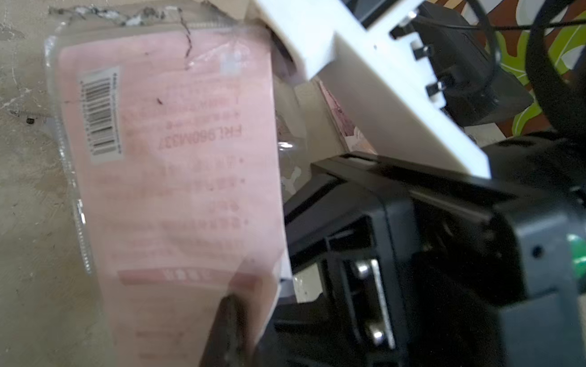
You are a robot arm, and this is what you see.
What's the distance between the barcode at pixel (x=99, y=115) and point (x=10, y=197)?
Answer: Between the barcode at pixel (x=99, y=115) and point (x=10, y=197), the distance is 133 mm.
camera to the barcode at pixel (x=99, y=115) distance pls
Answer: Seen from the camera, the barcode at pixel (x=99, y=115) lies at a depth of 75 mm.
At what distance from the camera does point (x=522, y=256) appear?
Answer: The camera's distance to point (x=522, y=256) comes out to 73 mm.
